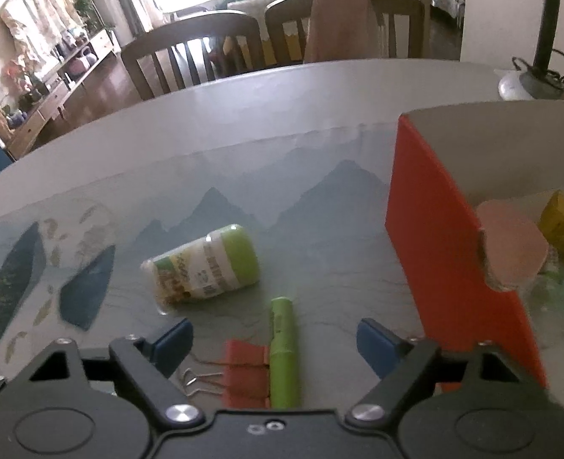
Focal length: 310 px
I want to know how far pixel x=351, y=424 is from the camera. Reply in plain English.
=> The camera depth at pixel x=351, y=424 is 50 mm.
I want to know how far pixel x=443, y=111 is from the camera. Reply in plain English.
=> The camera depth at pixel x=443, y=111 is 157 mm.
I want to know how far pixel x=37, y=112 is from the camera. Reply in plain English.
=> The camera depth at pixel x=37, y=112 is 1909 mm.
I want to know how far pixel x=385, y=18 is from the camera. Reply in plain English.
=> The camera depth at pixel x=385, y=18 is 712 mm.
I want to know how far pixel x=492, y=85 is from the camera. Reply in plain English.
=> The camera depth at pixel x=492, y=85 is 339 mm.
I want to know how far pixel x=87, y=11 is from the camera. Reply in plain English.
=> The camera depth at pixel x=87, y=11 is 2549 mm.
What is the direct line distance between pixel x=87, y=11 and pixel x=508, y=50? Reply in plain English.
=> Measured in 3D, the distance from pixel x=87, y=11 to pixel x=508, y=50 is 4141 mm.
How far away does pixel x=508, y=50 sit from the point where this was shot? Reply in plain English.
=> The depth of pixel x=508, y=50 is 536 mm.
